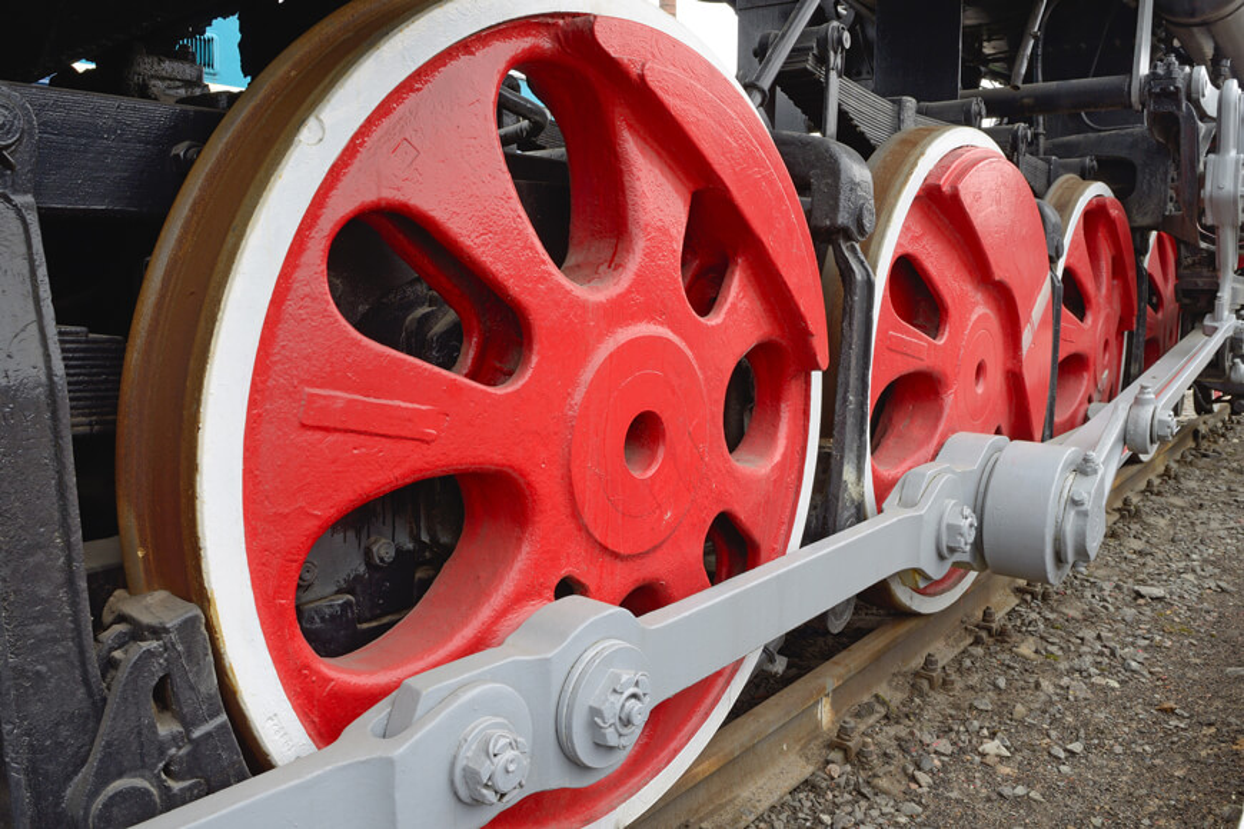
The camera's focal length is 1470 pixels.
Operator: depth of the hex nut at pixel (491, 763)
Reply in plain English.
Robot: The depth is 2.28 m.
Operator: How wide is the hex nut at pixel (491, 763) from the gripper's point of view? Reply in plain English.
Robot: Probably around 0.14 m.
Operator: In the real world, how long is the large metal bolt at pixel (621, 709)? Reply in plain English.
Robot: Probably 0.14 m.
